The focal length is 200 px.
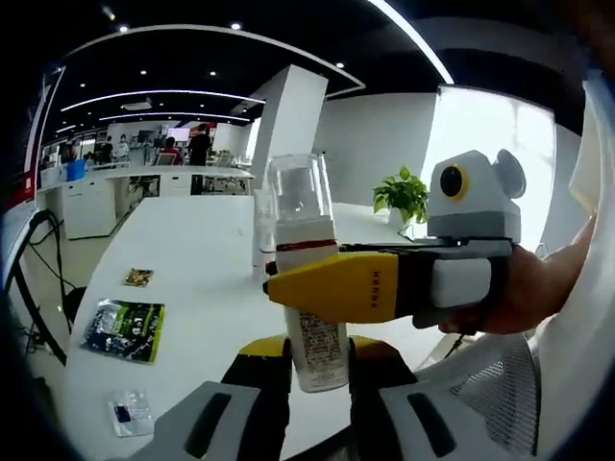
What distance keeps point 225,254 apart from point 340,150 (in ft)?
10.635

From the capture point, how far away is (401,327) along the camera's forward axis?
1.142 ft

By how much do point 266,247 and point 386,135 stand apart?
2.929 metres

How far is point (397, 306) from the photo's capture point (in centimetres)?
6.8

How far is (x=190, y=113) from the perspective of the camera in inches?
167.25

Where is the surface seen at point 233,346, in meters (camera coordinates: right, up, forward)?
(-0.117, -0.148, 0.243)

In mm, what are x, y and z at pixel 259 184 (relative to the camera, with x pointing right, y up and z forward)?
(-827, 830, 2804)

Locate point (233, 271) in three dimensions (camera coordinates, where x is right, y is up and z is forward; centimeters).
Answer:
(-18.0, -6.5, 41.5)

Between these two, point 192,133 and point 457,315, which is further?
point 192,133

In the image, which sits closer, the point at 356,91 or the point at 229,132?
the point at 356,91

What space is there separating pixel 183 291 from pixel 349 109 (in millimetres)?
3717

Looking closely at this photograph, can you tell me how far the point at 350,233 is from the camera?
854 millimetres

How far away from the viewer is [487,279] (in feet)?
0.208

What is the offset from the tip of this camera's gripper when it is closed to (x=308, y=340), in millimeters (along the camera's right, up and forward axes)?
(-1, 4, -38)

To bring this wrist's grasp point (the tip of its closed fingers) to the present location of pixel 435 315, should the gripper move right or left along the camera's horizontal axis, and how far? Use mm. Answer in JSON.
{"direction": "right", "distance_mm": 61}

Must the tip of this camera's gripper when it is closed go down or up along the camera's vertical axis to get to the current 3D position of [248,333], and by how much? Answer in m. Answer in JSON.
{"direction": "down", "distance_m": 0.089}

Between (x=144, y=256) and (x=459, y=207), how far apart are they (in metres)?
0.556

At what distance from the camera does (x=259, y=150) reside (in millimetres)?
2790

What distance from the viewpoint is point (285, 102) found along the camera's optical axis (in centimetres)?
233.3

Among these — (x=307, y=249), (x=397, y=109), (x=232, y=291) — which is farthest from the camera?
(x=397, y=109)

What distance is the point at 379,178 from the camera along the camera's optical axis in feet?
9.055

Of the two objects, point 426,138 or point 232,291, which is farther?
point 426,138

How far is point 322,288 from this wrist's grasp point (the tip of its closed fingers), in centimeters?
6.6

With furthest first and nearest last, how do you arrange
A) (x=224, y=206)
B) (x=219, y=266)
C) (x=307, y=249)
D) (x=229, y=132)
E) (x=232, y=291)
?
1. (x=229, y=132)
2. (x=224, y=206)
3. (x=219, y=266)
4. (x=232, y=291)
5. (x=307, y=249)

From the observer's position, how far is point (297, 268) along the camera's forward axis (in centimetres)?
7.5

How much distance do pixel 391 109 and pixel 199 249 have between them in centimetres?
316.7
